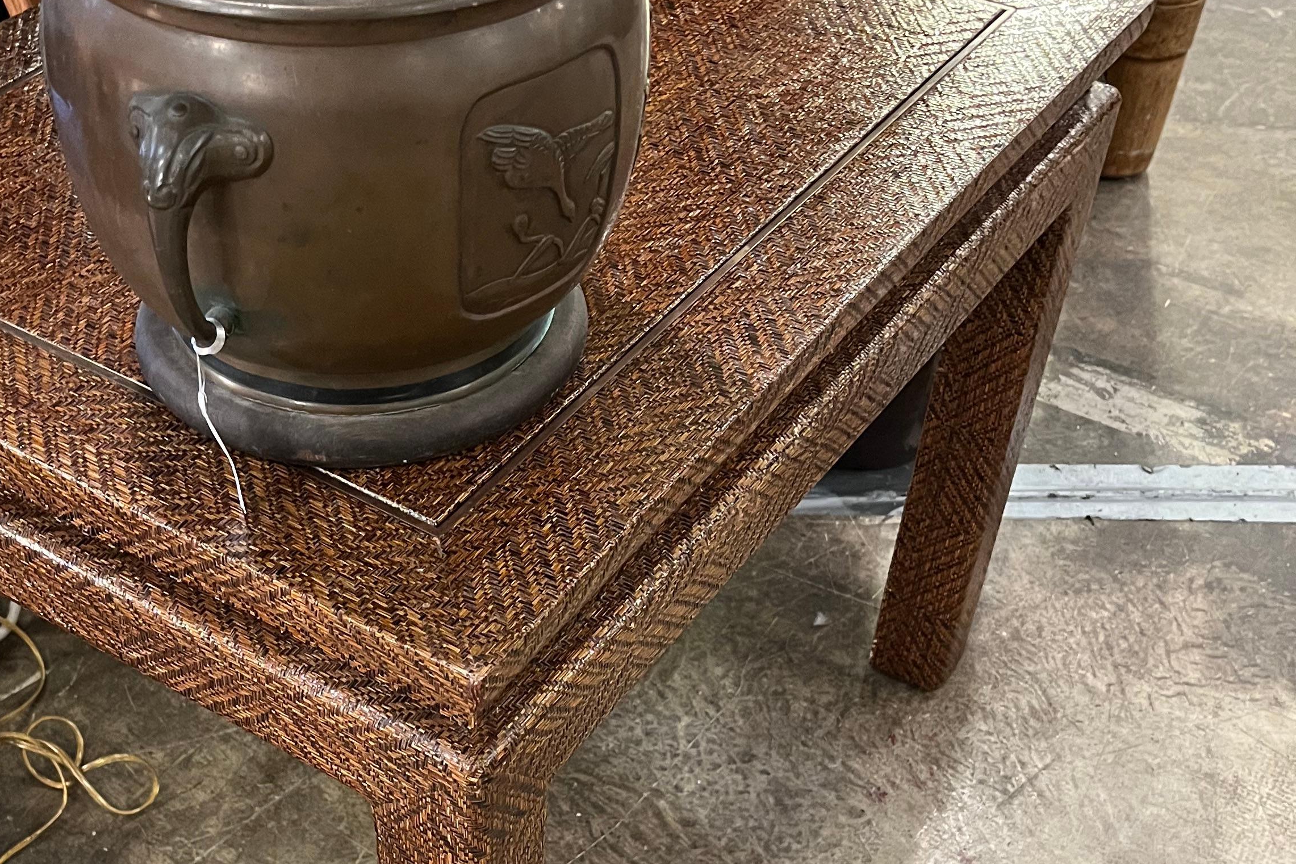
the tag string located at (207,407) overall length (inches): 3.7
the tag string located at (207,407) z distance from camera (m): 1.256
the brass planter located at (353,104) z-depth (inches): 43.5
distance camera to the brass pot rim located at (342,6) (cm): 108.0
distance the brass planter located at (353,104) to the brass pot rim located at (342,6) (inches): 1.7
